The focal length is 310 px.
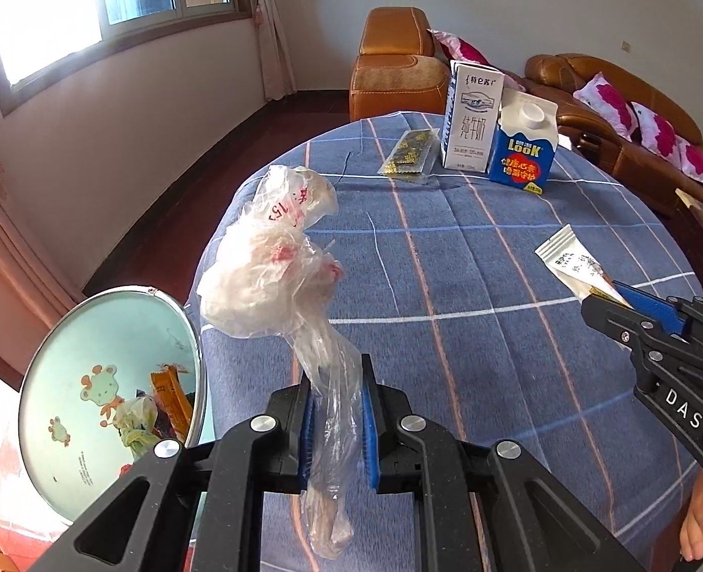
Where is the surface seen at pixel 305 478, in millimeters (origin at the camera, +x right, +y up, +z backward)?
(-11, -47, -66)

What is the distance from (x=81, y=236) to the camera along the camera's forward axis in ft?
2.802

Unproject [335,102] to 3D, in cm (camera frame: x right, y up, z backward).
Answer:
(-11.5, 152.6, -229.7)

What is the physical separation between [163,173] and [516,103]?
1.532m

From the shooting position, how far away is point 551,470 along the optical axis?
13.0 centimetres

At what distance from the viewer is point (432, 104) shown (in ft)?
3.129

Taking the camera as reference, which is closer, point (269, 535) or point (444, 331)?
point (269, 535)

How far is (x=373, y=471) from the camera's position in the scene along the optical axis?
0.069 m

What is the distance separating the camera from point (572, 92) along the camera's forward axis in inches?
57.77

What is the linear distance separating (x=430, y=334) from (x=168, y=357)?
0.288m

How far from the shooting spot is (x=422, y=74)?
3.023 feet

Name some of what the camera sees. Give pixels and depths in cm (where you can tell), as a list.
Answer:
- white sachet (574, 262): 14.9 cm
- crumpled clear plastic bag (269, 257)
- table (489, 308): 21.6 cm
- pale green bin (82, 389): 24.0 cm
- white milk carton (471, 116): 29.5 cm
- blue carton (523, 147): 29.1 cm

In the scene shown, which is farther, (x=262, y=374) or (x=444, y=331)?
(x=444, y=331)

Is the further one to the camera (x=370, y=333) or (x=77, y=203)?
(x=77, y=203)

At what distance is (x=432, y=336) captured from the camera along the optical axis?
0.202 metres

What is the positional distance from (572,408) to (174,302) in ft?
1.009

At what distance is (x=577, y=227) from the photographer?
0.281m

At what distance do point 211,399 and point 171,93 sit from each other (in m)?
1.633
